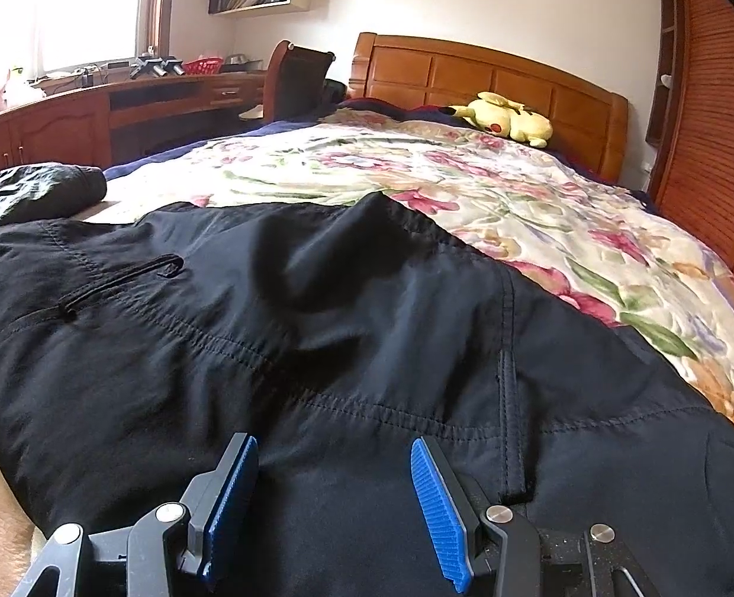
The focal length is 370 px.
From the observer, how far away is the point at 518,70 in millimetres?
1480

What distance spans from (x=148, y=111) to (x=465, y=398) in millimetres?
1535

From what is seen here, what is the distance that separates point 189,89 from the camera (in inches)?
50.59

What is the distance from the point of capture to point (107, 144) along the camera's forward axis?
3.150 feet

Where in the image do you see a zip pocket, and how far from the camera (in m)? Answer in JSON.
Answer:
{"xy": [116, 281], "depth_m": 0.170}

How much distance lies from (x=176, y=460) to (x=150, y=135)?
1.591m

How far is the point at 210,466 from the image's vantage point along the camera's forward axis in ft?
0.345

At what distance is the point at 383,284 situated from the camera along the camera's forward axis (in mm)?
207

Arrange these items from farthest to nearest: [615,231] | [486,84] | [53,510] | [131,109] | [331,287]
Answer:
[486,84]
[131,109]
[615,231]
[331,287]
[53,510]

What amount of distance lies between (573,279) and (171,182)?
57.7 centimetres

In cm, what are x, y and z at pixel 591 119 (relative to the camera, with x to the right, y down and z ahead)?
(114.6, -95.0, 143.8)

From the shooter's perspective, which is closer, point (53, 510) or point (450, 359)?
point (53, 510)

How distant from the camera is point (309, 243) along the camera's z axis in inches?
8.62

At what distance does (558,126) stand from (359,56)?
1081 millimetres

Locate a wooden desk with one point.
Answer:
[42, 119]

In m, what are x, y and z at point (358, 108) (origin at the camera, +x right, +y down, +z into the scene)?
(-0.023, -0.889, 1.541)

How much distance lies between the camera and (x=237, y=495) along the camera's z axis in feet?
0.266

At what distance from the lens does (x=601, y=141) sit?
1.456 meters

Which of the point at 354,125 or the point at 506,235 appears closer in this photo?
the point at 506,235
